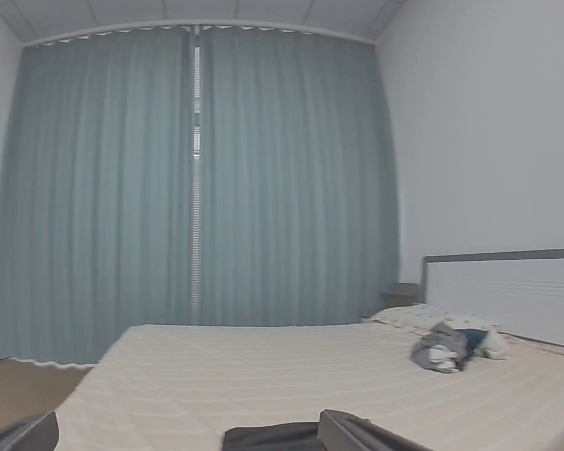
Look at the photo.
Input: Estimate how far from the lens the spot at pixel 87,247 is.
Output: Roughly 1725mm from the viewpoint.
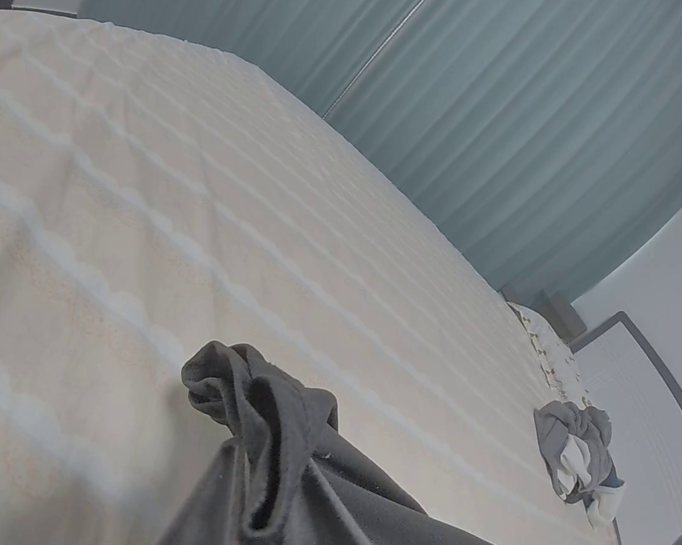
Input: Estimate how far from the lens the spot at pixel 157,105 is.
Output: Roughly 322mm from the viewpoint.
